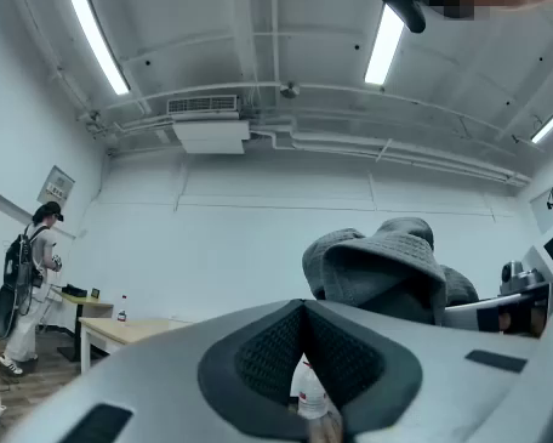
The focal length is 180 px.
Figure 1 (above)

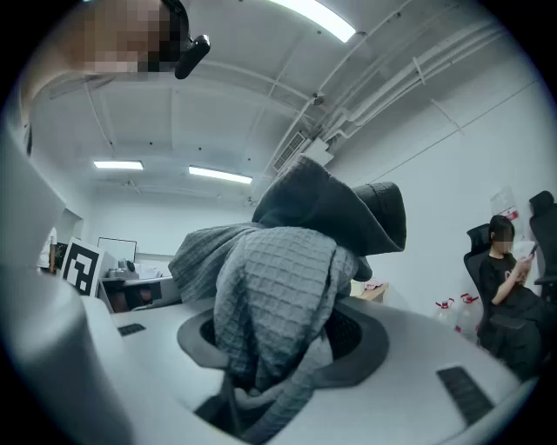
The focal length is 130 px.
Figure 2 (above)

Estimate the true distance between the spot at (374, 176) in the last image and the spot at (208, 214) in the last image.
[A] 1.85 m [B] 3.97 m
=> B
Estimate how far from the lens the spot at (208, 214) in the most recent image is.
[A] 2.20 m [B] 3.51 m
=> B
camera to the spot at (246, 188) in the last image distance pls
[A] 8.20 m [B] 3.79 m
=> B
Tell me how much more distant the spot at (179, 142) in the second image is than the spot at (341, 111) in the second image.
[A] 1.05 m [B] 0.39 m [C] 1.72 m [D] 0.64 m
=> D
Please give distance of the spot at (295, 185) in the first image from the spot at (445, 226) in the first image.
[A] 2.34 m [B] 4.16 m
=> A
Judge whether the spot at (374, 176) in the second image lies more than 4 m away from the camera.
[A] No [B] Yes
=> A
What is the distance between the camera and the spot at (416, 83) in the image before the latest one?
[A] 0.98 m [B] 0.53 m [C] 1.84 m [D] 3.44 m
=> C
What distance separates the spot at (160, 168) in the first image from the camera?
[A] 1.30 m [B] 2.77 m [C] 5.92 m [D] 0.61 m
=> B
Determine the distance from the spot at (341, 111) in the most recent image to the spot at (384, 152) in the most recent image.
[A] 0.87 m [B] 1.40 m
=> A
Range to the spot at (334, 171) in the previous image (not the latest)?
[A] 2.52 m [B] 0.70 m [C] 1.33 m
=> A
